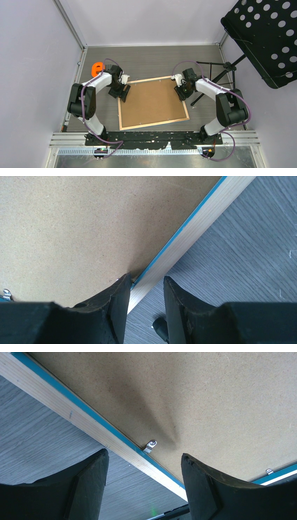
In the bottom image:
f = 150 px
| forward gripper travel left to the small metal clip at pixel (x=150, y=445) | 12 millimetres |
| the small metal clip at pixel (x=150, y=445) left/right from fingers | Right 5 millimetres |
